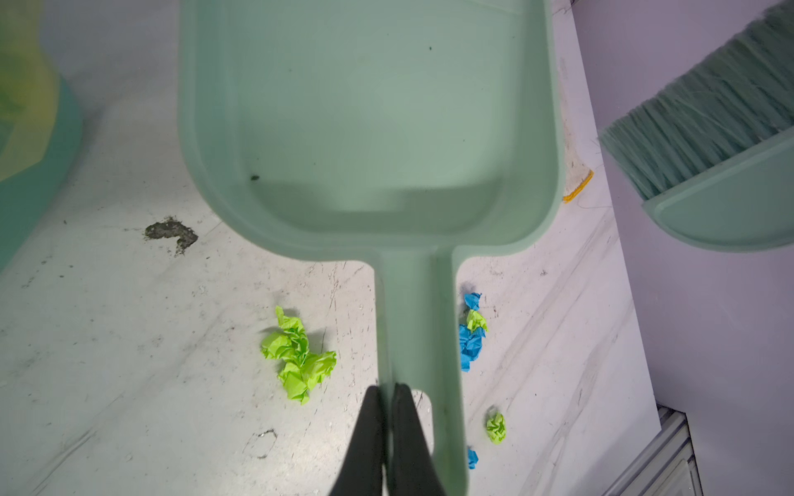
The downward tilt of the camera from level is 64°.
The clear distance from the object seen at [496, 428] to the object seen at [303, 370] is 0.197 m.
